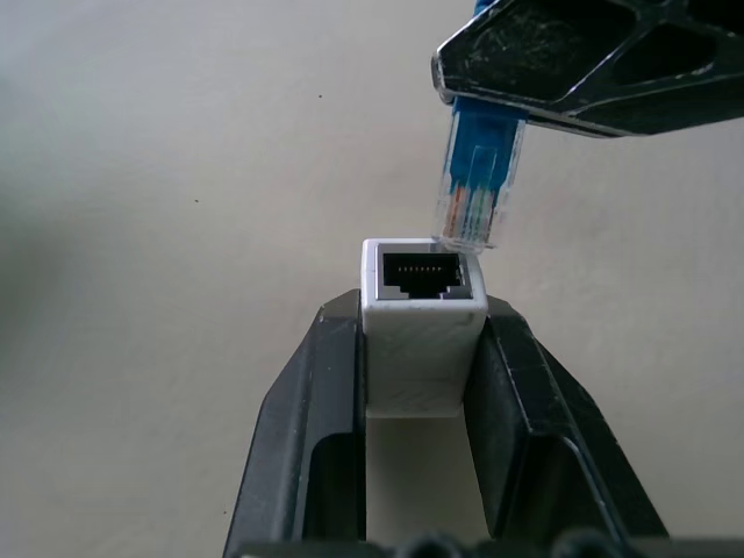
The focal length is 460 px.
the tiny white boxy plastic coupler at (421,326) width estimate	2.0 centimetres
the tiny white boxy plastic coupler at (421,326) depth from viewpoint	7.6 centimetres
